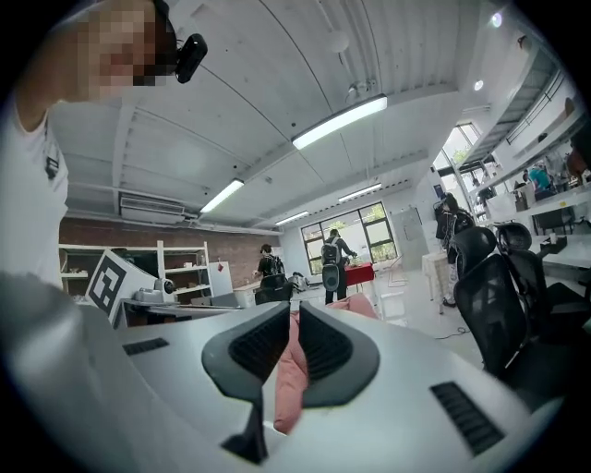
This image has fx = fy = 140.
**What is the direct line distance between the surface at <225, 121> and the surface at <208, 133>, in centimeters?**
29.5 centimeters

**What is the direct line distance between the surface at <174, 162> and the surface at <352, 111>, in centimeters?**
249.4 centimeters

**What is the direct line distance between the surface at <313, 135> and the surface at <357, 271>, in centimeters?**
240.6 centimeters

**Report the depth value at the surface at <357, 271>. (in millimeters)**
I'd estimate 2542 millimeters.

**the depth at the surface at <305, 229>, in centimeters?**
The surface at <305, 229> sits about 561.3 centimeters away.

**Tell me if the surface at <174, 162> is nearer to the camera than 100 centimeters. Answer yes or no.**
No.

